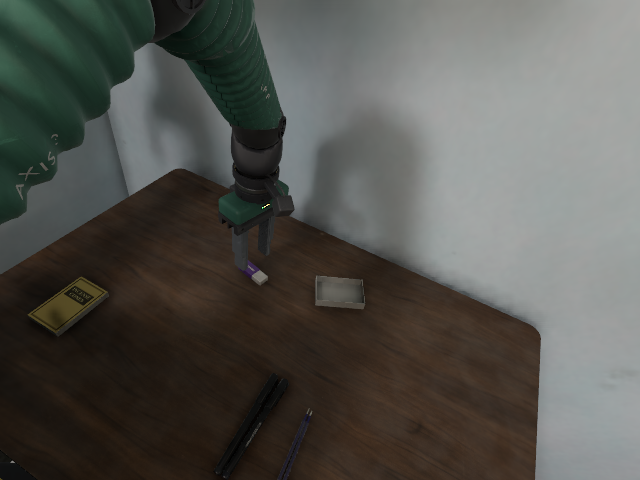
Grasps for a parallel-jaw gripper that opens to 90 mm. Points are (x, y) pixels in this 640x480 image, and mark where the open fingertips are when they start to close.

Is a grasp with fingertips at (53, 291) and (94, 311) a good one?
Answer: Yes

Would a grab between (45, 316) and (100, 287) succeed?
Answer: No

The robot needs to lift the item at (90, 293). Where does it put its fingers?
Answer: [[48, 295], [98, 309]]

